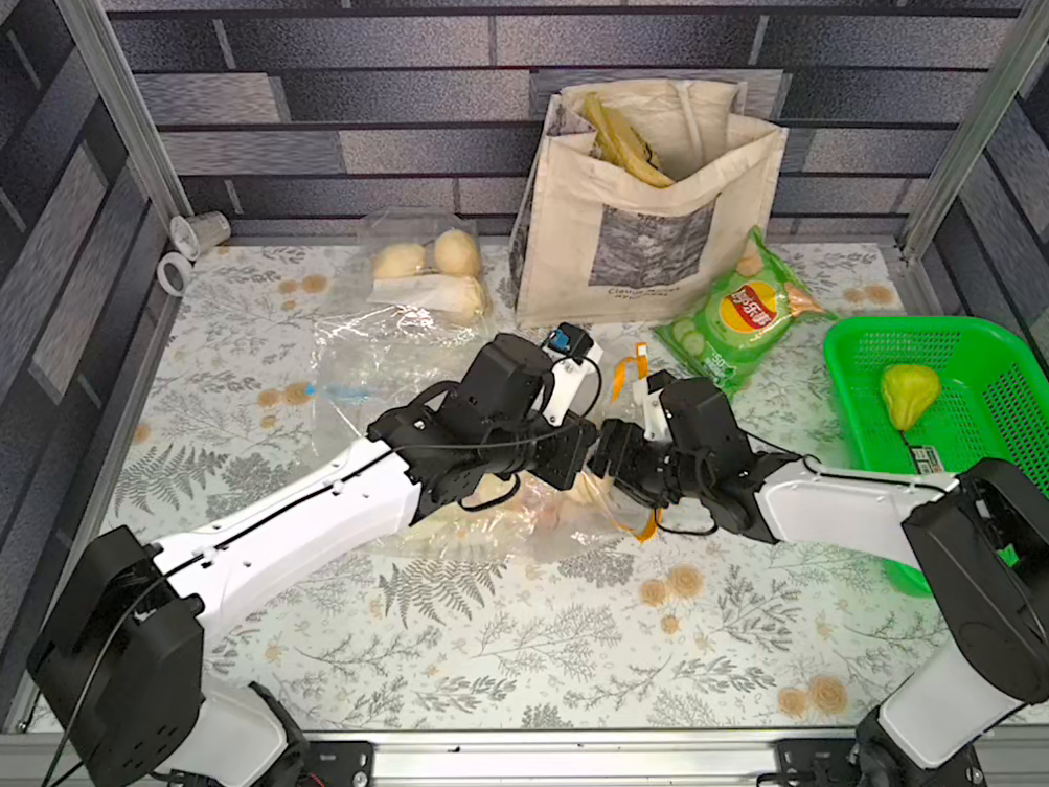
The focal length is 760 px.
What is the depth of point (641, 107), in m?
1.083
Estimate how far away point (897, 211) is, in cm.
124.4
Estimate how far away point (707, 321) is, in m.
1.031
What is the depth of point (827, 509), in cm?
60.5
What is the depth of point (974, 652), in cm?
49.6
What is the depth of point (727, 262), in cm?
105.3
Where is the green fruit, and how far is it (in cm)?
(907, 389), 98.8 cm
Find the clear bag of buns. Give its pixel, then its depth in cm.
(429, 265), 113.9 cm
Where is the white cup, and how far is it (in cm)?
(191, 233), 116.9 cm
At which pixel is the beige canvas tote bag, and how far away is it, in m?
(637, 198), 0.902 m
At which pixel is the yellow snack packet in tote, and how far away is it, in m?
(617, 141), 0.974 m
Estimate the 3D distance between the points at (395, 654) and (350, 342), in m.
0.418
